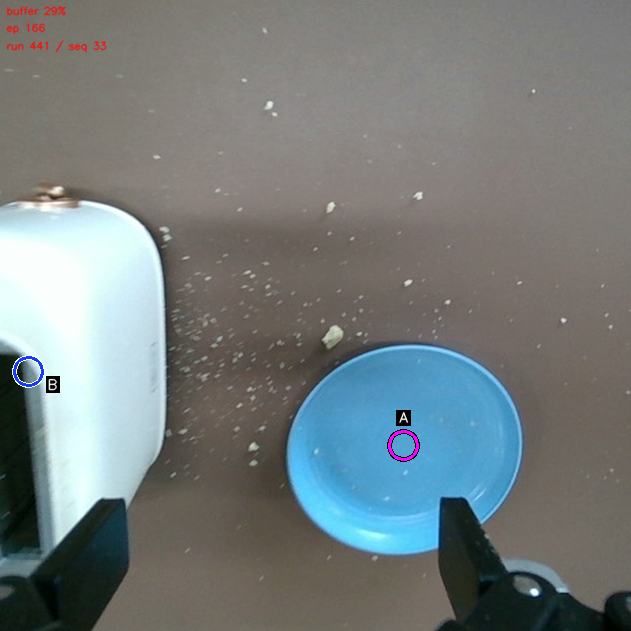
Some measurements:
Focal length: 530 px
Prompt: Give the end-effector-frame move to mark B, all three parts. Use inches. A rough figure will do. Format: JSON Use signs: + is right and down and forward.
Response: {"right_in": -5, "down_in": -1, "forward_in": 4}

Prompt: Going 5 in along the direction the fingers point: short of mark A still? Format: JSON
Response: {"result": true}

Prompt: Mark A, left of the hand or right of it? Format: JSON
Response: {"result": "right"}

